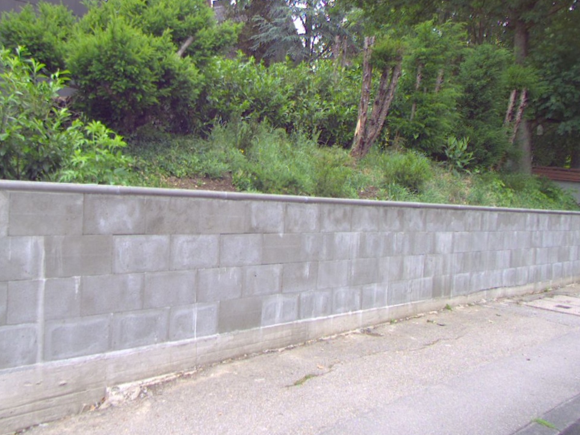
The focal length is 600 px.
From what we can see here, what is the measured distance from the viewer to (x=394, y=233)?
6.54 metres

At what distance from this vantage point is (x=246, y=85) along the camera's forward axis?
33.3 ft

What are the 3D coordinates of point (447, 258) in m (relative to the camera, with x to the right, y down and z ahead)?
(1.81, 0.46, 7.50)

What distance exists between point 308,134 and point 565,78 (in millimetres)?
10686

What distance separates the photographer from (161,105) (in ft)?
24.7

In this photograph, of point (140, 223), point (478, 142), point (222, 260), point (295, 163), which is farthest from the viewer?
point (478, 142)

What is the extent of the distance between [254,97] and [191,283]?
6726mm

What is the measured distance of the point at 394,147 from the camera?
11.5 meters

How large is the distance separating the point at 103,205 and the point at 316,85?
8.33 m

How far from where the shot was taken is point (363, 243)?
6.09m

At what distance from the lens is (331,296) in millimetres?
5719

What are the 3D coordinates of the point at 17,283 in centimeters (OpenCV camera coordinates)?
(-158, 37, 326)

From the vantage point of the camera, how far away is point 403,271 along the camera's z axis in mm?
6736

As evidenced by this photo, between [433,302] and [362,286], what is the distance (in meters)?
1.52

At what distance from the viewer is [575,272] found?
36.3ft

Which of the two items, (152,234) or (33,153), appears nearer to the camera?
(152,234)

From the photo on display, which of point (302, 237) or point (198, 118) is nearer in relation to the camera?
point (302, 237)

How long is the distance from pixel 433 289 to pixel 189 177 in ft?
10.1

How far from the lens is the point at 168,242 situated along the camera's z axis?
413 cm

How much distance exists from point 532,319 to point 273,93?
539cm

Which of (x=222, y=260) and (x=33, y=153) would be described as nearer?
(x=222, y=260)

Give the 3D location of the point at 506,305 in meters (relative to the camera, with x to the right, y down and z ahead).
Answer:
(2.61, 1.05, 7.99)

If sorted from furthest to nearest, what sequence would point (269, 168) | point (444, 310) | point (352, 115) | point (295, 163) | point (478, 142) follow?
point (478, 142) → point (352, 115) → point (295, 163) → point (269, 168) → point (444, 310)
